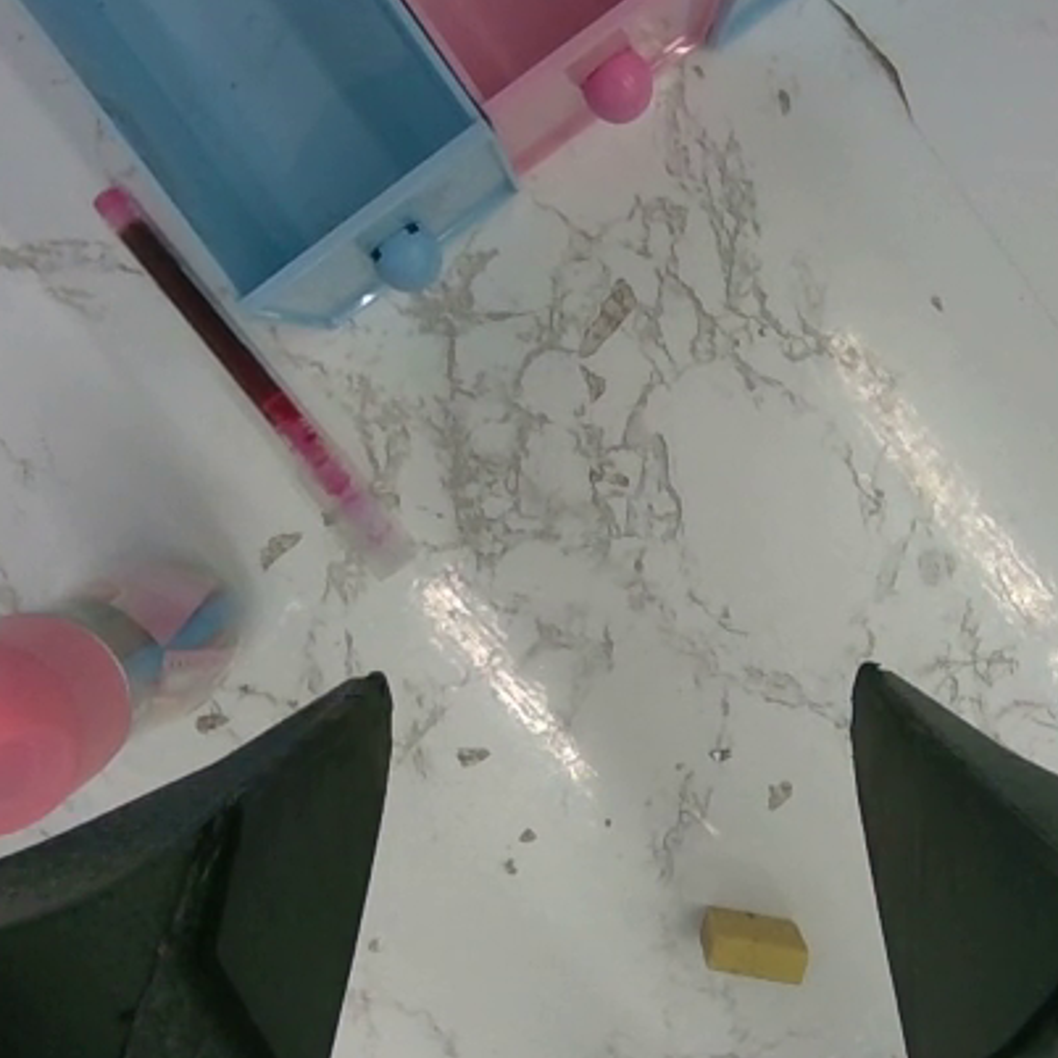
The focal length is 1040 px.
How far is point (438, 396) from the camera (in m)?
0.324
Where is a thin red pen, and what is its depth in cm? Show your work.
Position in the image: (340, 493)
Endpoints: (104, 196), (399, 566)
Span in pixels = √((399 - 104)² + (566 - 196)²) = 473 px
Physical span ≈ 14.1 cm
Depth = focal length × physical span / span in pixels = 1040 × 14.1 / 473 = 31.0 cm
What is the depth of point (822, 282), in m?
0.327
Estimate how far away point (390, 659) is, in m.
0.335
